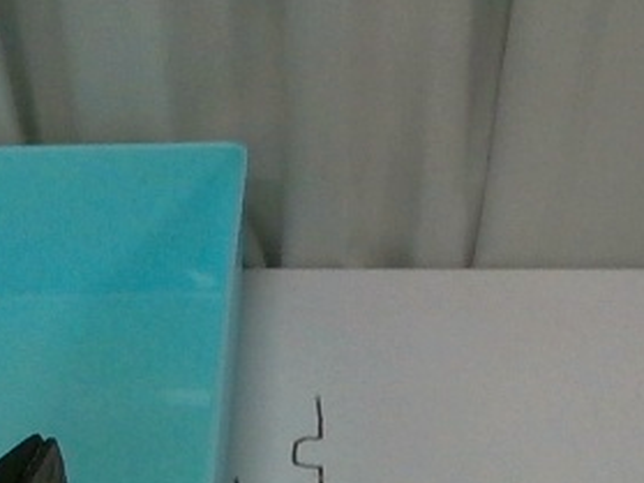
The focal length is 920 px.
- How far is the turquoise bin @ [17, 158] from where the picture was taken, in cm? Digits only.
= 50
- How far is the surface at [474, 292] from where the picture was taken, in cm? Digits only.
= 59
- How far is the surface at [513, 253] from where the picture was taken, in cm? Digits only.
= 56
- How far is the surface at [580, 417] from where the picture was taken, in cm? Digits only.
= 49
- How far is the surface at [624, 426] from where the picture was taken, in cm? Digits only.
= 49
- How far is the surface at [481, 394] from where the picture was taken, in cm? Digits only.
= 51
